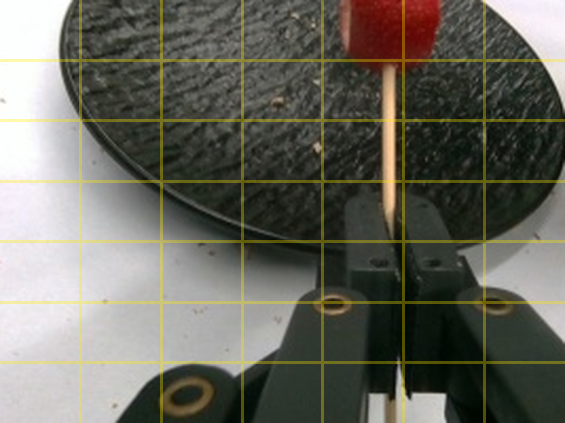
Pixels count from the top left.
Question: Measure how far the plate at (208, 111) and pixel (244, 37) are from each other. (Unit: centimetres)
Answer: 5.5 cm

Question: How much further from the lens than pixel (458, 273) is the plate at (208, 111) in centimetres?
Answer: 10.3 cm

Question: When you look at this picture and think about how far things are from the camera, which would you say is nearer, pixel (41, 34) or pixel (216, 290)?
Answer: pixel (216, 290)

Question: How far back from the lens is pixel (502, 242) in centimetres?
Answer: 17.0 cm

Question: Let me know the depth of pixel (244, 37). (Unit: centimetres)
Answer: 20.9 cm

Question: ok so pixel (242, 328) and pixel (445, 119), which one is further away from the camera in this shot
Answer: pixel (445, 119)

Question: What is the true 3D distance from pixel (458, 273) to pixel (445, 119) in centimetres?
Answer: 13.9 cm

